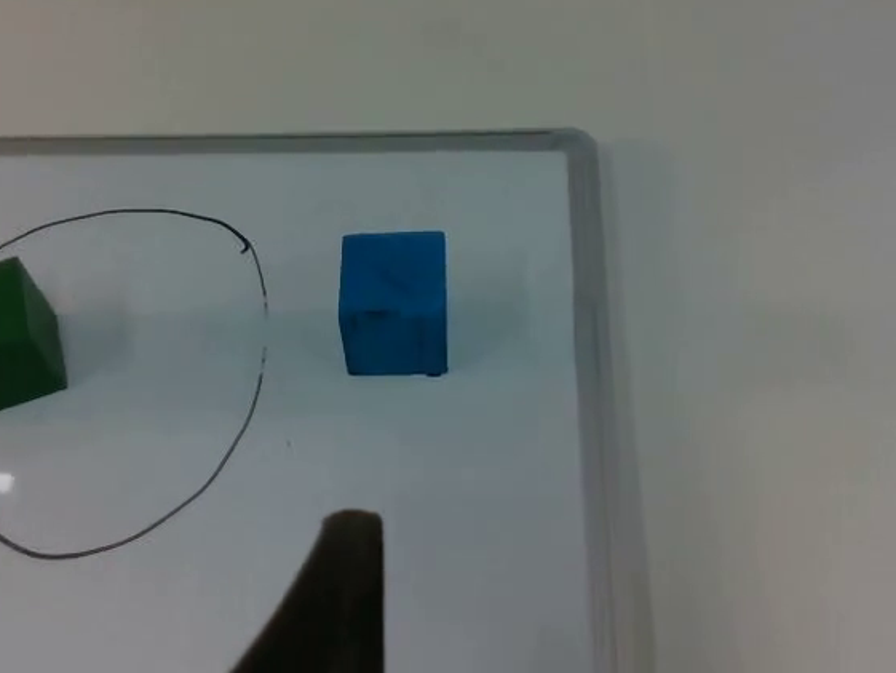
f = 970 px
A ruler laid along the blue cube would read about 0.068 metres.
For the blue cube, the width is 0.048 metres.
